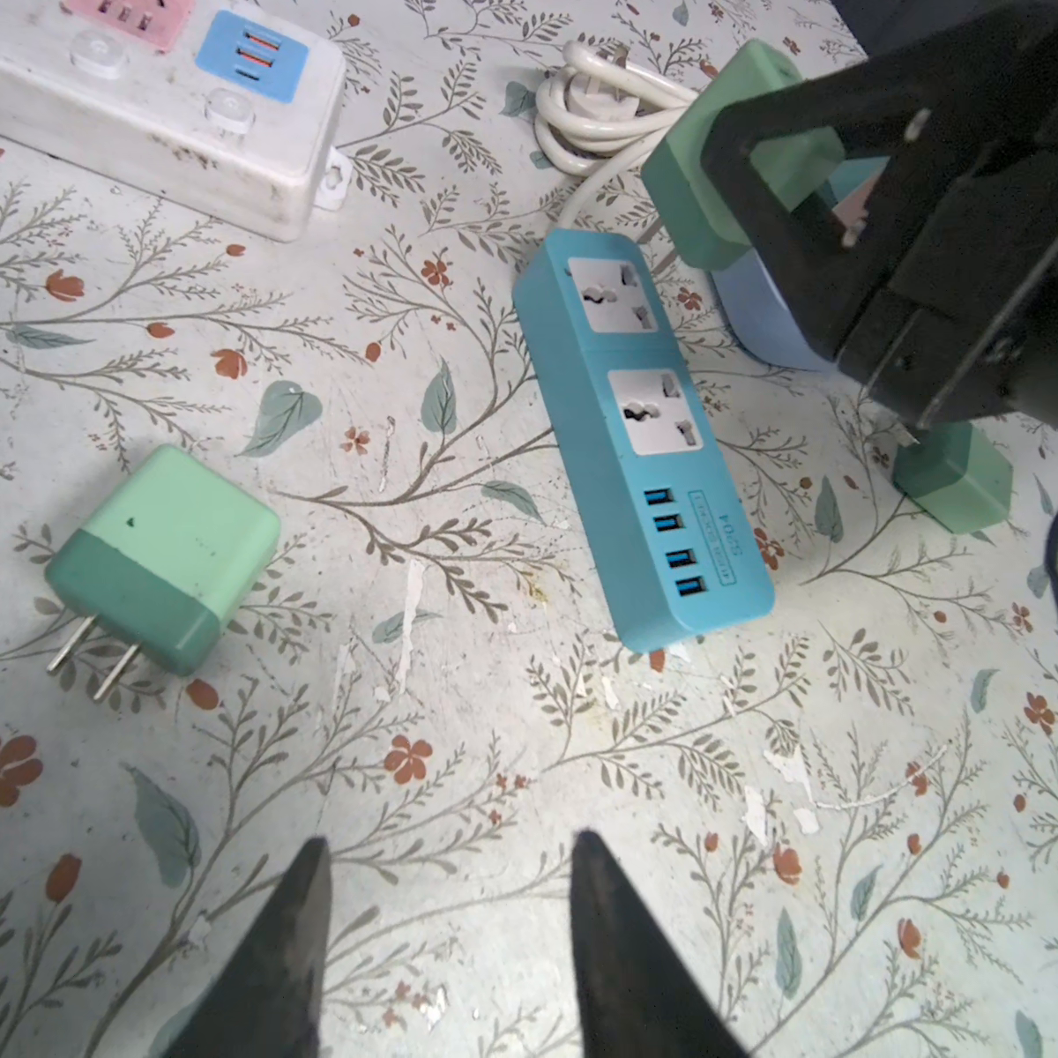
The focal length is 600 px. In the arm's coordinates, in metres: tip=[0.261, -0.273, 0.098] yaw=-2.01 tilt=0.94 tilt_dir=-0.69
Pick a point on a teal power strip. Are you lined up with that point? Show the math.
Teal power strip: pixel (637, 438)
Going straight down, the gripper lands at: (348, 850)
Offset right in the image: about 0.092 m
Offset up in the image: about 0.125 m
Image right, in the arm's axes = (cos(yaw), sin(yaw)) = (cos(-2.01), sin(-2.01)) = (-0.425, -0.905)
Image up, in the arm's axes = (-sin(yaw), cos(yaw)) = (0.905, -0.425)
Move = offset right * image right + offset up * image up = 0.092 * (-0.425, -0.905) + 0.125 * (0.905, -0.425) = (0.074, -0.136) m
Target = tip + move = (0.261, -0.273) + (0.074, -0.136) = (0.335, -0.409) m
Length of the move = sqrt(0.074^2 + (-0.136)^2) = 0.155 m
Lined up (within 0.02 m)? 0.155 >= 0.02, so no
